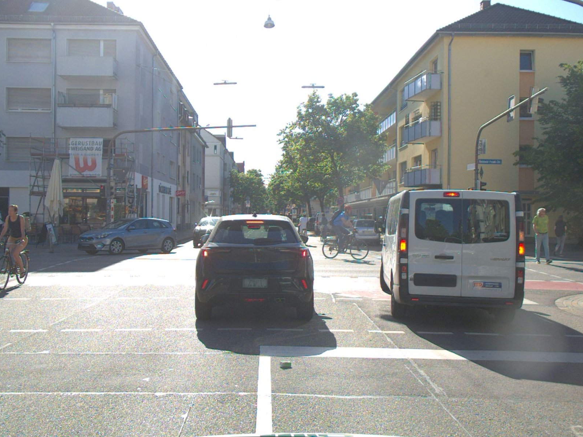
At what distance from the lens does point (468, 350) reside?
7.17m

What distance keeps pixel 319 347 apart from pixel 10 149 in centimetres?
3303

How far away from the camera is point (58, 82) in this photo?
34.6 metres

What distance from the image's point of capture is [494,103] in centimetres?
3577

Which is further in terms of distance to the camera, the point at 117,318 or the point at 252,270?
the point at 117,318

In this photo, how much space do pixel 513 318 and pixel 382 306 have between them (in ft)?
7.35

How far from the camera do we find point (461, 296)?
8452mm

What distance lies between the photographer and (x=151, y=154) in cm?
3946

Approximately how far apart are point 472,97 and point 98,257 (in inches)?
972

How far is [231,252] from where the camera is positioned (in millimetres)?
8245

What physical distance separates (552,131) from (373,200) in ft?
80.7

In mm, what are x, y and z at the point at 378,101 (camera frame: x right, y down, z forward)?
(8082, -10468, 55274)

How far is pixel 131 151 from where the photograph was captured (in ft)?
114

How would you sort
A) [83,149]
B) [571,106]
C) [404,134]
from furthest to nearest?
[404,134] → [83,149] → [571,106]

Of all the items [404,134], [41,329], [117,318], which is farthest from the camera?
[404,134]

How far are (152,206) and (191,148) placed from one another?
907 inches

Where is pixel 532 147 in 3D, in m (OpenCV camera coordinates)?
(13.77, -3.85, 33.96)

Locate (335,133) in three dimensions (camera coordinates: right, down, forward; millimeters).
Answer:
(3097, -5729, 41529)

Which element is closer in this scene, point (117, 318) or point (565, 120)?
point (117, 318)

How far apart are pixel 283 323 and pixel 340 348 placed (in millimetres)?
1748

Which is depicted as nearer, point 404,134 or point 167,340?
point 167,340

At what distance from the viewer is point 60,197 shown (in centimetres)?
3025

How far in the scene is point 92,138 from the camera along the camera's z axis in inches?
1370
